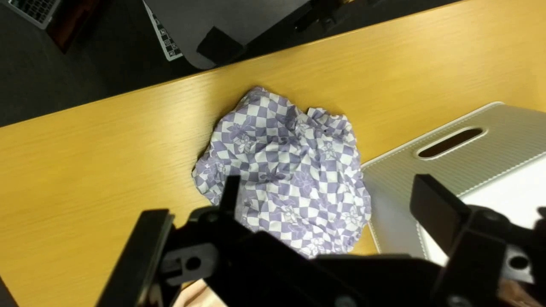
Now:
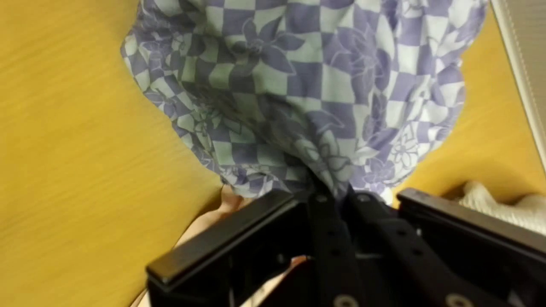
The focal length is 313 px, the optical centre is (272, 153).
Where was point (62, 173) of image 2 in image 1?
[112, 256]
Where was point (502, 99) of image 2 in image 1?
[366, 247]
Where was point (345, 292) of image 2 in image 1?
on the gripper
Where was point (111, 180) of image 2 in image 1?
hidden
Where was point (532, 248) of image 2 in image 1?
on the gripper
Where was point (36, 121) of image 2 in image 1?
[107, 229]
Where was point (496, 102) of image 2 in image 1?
[363, 248]
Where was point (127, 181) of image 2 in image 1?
hidden
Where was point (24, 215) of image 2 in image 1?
[84, 277]
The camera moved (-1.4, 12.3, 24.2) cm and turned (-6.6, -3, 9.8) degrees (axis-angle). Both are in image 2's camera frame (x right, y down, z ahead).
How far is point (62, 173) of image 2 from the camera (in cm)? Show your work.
Match in image 1: (112, 256)
Lens distortion: small
Corrected for the turn = (112, 256) rotated by (6.6, 3, -9.8) degrees = (153, 238)
Disparity in x = 153 - 62 = 91 px
Pixels from centre = 153 - 272 = -119 px
Depth = (focal length * move right - pixels from centre * move ahead) / disparity = (313 * (-1.4) - (-119) * 24.2) / 91 = (-438.2 - (-2879.8)) / 91 = 2441.6 / 91 = 26.8 cm
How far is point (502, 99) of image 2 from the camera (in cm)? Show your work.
Match in image 1: (366, 247)
Lens distortion: small
Corrected for the turn = (366, 247) rotated by (6.6, 3, -9.8) degrees = (393, 192)
Disparity in x = 393 - 502 = -109 px
Pixels from centre = 393 - 272 = 121 px
Depth = (focal length * move right - pixels from centre * move ahead) / disparity = (313 * (-1.4) - 121 * 24.2) / (-109) = (-438.2 - 2928.2) / (-109) = -3366.4 / (-109) = 30.9 cm
